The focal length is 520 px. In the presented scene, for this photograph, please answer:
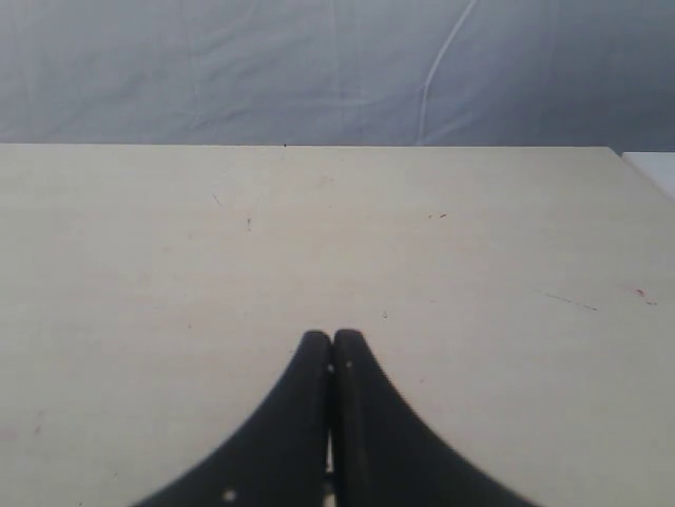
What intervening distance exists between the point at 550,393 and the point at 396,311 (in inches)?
4.93

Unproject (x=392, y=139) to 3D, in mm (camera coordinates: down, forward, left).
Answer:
(-149, 839, -92)

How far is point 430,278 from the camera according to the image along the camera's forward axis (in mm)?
457

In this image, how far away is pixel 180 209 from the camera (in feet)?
1.786

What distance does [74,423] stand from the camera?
12.97 inches

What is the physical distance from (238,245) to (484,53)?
51.0 centimetres

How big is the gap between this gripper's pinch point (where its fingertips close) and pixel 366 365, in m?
0.024

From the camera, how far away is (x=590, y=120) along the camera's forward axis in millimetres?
838

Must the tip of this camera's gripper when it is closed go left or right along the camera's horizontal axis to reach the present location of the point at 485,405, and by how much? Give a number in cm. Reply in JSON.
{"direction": "right", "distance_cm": 10.0}

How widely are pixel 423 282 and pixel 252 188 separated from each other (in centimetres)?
23.4

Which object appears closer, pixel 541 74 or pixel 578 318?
pixel 578 318

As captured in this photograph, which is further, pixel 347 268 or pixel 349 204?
pixel 349 204

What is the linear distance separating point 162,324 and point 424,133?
0.564 m

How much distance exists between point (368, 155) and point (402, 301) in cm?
27.8

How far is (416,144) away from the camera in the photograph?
849mm

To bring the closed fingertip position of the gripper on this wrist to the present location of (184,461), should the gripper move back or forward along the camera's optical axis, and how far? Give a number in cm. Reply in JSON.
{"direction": "forward", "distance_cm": 18.9}

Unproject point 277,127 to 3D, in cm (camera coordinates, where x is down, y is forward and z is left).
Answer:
(-16.7, 82.3, 9.2)

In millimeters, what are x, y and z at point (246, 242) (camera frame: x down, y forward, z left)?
(9, 496, 86)

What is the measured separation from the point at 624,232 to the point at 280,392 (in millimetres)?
530

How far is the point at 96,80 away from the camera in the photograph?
785mm

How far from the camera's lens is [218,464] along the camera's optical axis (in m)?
0.067

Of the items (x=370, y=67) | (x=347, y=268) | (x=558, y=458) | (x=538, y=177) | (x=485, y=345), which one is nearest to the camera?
(x=558, y=458)

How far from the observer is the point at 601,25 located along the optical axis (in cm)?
76.8

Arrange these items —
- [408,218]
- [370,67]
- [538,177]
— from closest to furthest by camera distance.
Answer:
1. [408,218]
2. [538,177]
3. [370,67]

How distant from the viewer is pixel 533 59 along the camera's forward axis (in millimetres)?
788

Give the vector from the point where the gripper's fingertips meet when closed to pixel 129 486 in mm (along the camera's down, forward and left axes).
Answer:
(111, 176, 116)
